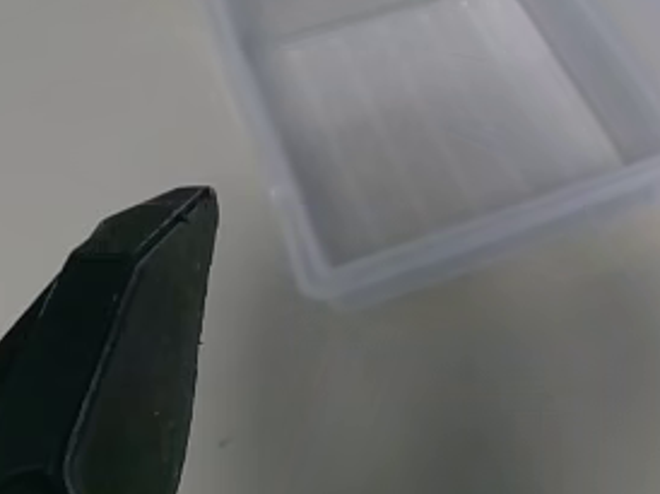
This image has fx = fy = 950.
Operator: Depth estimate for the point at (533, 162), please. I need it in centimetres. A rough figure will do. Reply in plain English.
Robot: Measured from the camera, the point at (533, 162) is 24 centimetres away.
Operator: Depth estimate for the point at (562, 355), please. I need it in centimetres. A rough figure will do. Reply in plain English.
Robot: Measured from the camera, the point at (562, 355) is 21 centimetres away.
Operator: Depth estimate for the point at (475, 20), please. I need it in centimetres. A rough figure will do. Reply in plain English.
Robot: Measured from the camera, the point at (475, 20) is 27 centimetres away.
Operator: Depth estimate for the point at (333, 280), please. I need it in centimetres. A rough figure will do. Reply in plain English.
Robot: Measured from the camera, the point at (333, 280) is 22 centimetres away.
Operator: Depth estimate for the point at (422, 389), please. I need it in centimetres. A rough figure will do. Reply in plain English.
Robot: Measured from the camera, the point at (422, 389) is 21 centimetres away.
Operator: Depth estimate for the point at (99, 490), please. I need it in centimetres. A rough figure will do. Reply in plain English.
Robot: Measured from the camera, the point at (99, 490) is 8 centimetres away.
